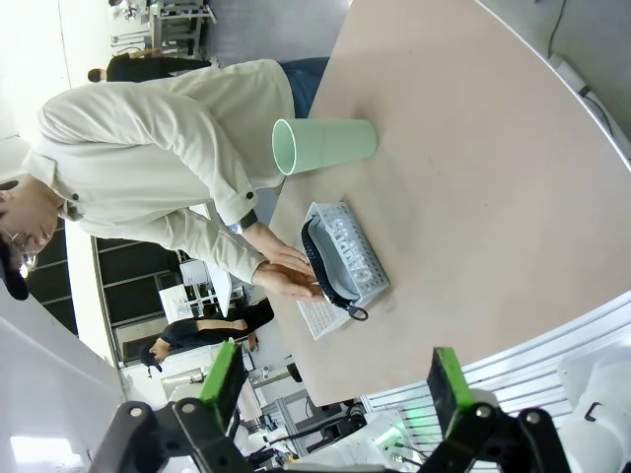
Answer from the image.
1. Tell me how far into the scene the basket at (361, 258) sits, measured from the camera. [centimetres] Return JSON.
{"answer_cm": 59.2}
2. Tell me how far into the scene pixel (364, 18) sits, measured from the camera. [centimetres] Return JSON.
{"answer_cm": 50.0}
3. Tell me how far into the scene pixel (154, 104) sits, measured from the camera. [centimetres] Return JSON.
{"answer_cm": 58.9}
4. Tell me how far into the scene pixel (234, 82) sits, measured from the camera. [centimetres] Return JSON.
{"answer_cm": 72.5}
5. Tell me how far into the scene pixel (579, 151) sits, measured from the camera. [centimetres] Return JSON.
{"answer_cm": 29.0}
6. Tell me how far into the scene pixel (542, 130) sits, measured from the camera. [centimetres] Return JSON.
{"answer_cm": 32.2}
